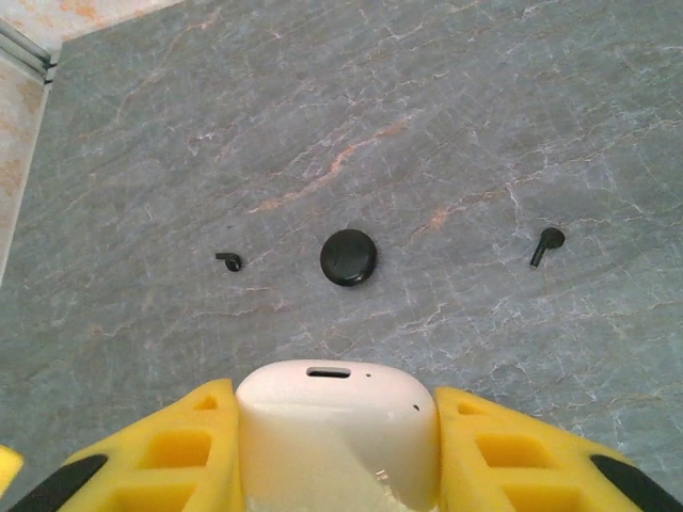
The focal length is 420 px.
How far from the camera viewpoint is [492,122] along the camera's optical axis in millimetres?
354

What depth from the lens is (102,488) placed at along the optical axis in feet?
0.183

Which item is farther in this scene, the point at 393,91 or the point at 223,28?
the point at 223,28

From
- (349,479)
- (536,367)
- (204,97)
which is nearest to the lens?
(349,479)

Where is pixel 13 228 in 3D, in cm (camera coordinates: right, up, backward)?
(-43.9, 3.1, -54.6)

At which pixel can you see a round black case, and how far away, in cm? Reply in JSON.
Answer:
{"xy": [349, 257], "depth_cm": 34.6}

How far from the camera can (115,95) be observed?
54.4 centimetres

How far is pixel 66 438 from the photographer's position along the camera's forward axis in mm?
421

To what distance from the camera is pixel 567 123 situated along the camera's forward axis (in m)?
0.332

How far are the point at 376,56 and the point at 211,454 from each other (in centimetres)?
42.1

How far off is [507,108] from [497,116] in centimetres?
1.1

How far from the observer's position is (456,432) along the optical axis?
70mm

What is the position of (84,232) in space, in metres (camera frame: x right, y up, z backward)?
(-0.312, 0.024, -0.494)

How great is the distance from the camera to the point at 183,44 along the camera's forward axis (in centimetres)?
52.4

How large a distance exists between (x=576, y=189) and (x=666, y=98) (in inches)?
3.71

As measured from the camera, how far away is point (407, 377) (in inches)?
3.40

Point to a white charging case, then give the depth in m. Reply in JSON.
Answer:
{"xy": [336, 432], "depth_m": 0.078}

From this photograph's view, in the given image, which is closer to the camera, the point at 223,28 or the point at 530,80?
the point at 530,80

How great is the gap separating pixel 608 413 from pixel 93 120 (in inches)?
25.25
